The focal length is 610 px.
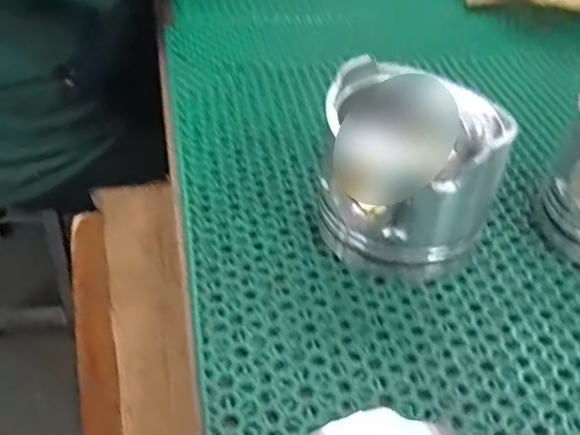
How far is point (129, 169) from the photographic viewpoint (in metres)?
0.861

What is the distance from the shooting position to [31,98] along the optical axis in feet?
2.363

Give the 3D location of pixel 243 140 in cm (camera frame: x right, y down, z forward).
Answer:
(-3.7, -6.2, 49.3)

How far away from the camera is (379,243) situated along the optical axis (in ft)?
1.244

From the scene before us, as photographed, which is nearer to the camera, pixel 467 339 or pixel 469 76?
pixel 467 339

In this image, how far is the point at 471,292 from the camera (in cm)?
38.4

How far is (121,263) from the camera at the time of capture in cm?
81.6

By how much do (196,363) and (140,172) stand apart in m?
0.572

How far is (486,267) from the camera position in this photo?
40.1 cm

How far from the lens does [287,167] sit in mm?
473

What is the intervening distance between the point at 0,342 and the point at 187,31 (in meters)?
0.775

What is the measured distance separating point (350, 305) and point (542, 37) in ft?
1.388

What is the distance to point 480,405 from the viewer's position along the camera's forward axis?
32.6cm

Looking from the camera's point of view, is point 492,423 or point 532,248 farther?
point 532,248

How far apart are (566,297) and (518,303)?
0.033 m

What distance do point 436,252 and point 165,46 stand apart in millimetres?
370

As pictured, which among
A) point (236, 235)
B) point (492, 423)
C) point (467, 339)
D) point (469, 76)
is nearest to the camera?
point (492, 423)

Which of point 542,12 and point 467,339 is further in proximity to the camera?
point 542,12

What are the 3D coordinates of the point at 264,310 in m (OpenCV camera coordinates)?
(-0.015, 0.056, 0.368)

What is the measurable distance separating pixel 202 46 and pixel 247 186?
219mm

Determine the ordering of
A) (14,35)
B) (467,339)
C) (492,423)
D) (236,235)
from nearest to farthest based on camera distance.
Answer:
(492,423) → (467,339) → (236,235) → (14,35)

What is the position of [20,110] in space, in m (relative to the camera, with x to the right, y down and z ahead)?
(-0.324, -0.129, 0.735)

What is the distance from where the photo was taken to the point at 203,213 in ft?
1.405
